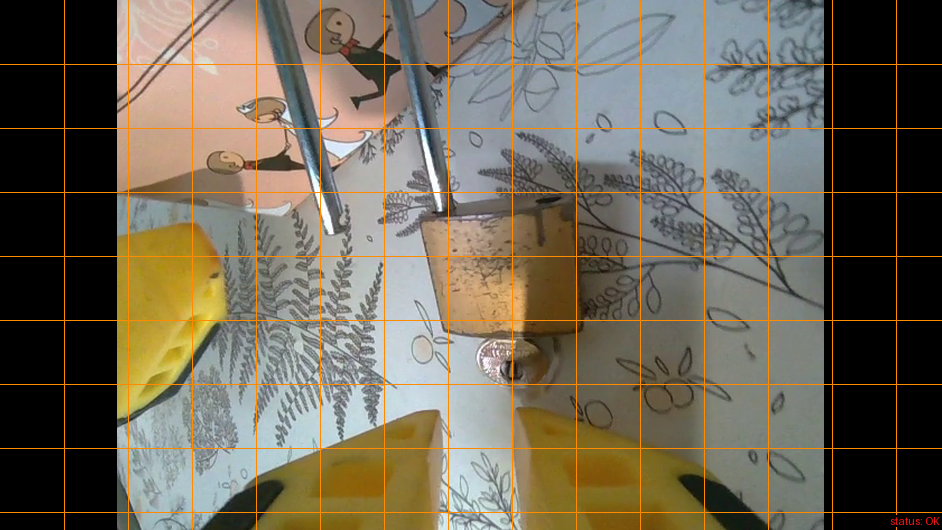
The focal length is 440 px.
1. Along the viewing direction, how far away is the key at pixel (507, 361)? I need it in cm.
Along the camera's viewing axis, the key at pixel (507, 361) is 9.2cm out.
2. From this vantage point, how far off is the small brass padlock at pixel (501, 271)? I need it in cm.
The distance from the camera to the small brass padlock at pixel (501, 271) comes out to 8.2cm.
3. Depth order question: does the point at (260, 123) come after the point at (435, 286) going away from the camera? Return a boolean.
True
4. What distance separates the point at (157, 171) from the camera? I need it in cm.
In this image, the depth of the point at (157, 171) is roughly 11.8cm.
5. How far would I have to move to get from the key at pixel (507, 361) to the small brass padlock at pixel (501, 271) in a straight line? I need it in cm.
The real-world distance between the key at pixel (507, 361) and the small brass padlock at pixel (501, 271) is approximately 2.2cm.
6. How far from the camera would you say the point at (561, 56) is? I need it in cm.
Seen from the camera, the point at (561, 56) lies at a depth of 9.7cm.
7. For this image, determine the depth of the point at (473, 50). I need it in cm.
The point at (473, 50) lies at roughly 11.4cm from the camera.
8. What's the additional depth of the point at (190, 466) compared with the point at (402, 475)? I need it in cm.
Depth-wise, the point at (190, 466) exceeds the point at (402, 475) by 17.0cm.
